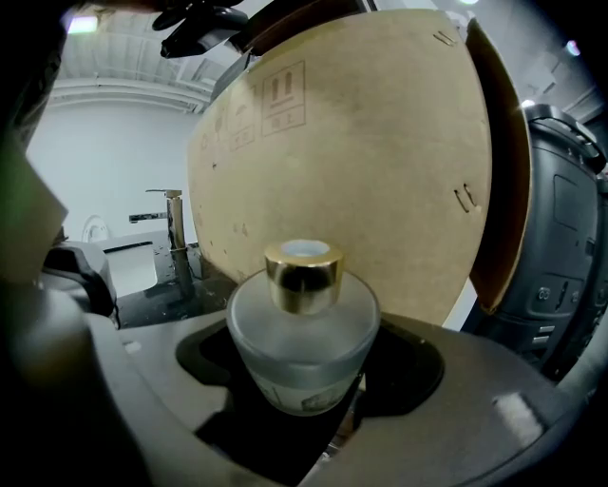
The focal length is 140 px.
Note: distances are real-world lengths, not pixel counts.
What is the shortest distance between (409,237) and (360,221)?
0.037 m

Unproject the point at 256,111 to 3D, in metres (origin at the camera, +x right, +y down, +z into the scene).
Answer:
(-0.052, -0.132, 0.113)

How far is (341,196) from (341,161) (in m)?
0.026

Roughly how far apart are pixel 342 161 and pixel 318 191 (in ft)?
0.096

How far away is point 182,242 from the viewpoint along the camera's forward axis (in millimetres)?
332

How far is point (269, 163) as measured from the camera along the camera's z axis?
0.412 ft

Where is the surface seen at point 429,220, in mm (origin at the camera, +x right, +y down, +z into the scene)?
(80, -13, 76)

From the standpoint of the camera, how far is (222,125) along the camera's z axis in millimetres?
148

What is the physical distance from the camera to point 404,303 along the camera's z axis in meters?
0.099

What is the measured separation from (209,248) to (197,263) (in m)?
0.045

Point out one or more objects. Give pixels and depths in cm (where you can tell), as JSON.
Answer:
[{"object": "squat frosted glass bottle", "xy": [302, 346]}, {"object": "large cardboard box", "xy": [352, 170], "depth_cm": 9.2}, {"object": "faucet", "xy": [174, 218], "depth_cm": 30.4}, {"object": "dark machine", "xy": [561, 265]}]

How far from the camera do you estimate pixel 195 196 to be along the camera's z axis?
0.855 feet

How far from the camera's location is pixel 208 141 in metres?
0.177

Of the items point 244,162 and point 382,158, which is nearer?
point 382,158

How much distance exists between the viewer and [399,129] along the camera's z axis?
0.224ft

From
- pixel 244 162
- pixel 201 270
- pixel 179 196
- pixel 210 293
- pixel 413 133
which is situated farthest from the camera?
pixel 179 196

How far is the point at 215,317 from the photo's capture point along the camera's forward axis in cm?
8.2

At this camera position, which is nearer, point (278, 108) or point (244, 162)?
point (278, 108)
